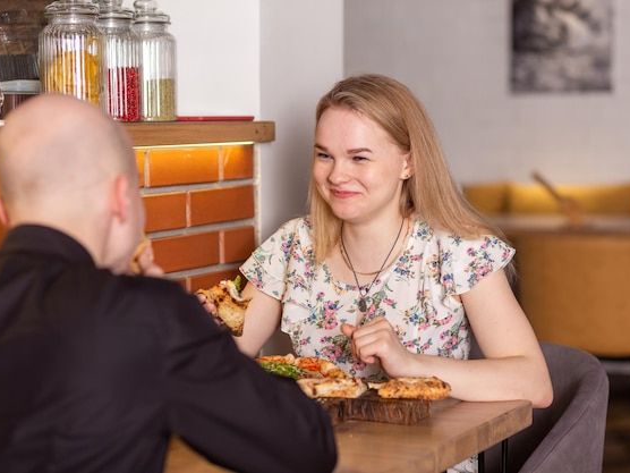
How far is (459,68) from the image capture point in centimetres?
698

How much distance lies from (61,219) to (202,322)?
21 centimetres

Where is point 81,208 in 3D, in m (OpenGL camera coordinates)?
(-0.28, 0.03, -1.35)

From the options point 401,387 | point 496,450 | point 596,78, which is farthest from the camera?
point 596,78

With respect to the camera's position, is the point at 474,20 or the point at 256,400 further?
the point at 474,20

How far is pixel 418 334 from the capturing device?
8.61 feet

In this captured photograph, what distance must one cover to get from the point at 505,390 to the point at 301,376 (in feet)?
1.32

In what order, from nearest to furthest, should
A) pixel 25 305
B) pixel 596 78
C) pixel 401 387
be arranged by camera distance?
pixel 25 305
pixel 401 387
pixel 596 78

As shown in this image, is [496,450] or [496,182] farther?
[496,182]

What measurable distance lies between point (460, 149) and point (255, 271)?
4.37 m

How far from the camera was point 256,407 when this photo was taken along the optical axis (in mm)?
1373

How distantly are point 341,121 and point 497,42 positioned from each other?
14.7ft

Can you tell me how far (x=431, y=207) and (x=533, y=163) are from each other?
4269 millimetres

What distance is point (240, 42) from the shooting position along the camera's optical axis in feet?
9.88

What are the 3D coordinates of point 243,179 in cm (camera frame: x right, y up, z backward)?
(-19, 15, -301)

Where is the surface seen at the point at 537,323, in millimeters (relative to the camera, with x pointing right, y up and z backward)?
(954, -374, -4916)

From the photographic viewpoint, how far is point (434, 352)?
8.64 ft

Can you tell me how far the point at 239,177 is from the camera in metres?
2.99

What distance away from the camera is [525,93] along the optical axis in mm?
6797

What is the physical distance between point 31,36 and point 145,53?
0.26m

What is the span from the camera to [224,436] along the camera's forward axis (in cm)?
137

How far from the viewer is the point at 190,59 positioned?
293 cm

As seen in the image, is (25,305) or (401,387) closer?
(25,305)
